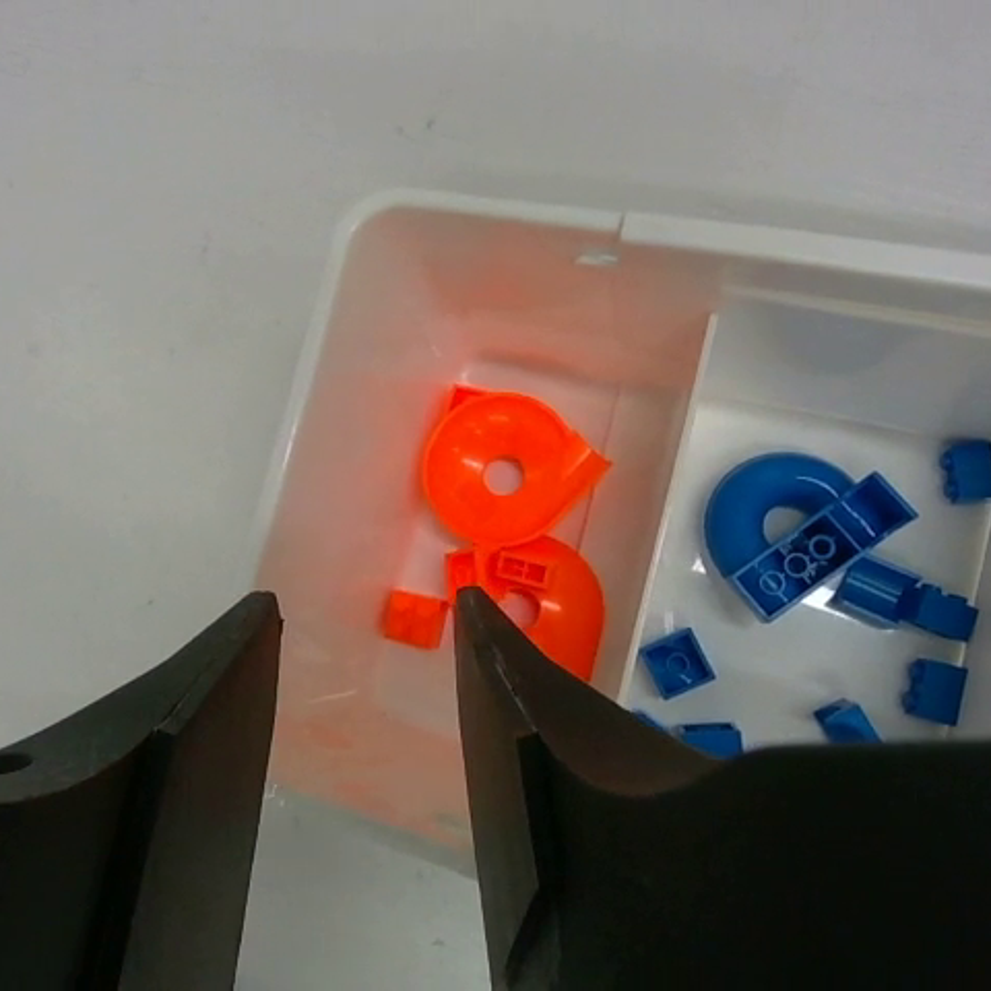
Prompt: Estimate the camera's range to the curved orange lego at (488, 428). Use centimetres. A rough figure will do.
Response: roughly 25 centimetres

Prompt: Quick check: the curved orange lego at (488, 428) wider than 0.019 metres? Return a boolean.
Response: true

